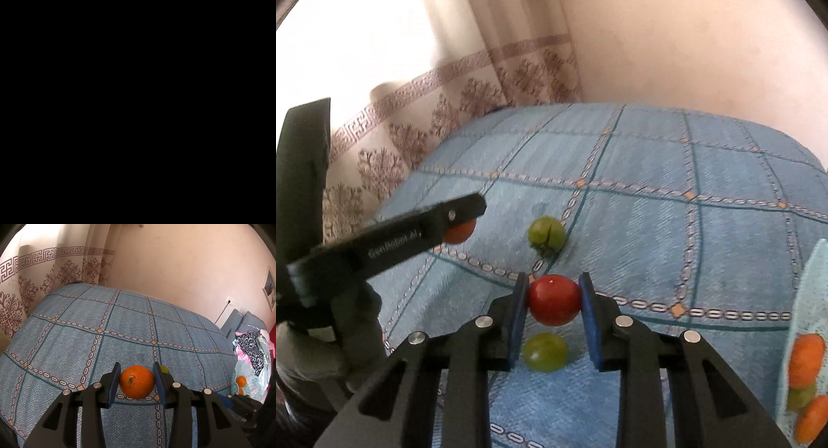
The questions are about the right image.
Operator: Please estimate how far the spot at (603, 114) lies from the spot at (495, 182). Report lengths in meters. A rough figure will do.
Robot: 0.25 m
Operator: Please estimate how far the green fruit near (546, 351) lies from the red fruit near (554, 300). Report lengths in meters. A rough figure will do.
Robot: 0.05 m
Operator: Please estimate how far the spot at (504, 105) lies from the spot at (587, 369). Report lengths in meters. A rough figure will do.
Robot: 0.67 m
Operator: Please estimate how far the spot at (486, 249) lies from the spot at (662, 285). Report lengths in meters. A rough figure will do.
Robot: 0.17 m
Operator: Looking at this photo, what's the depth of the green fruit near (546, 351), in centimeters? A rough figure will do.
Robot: 13 cm
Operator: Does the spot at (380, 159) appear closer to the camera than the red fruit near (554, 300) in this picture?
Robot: nope
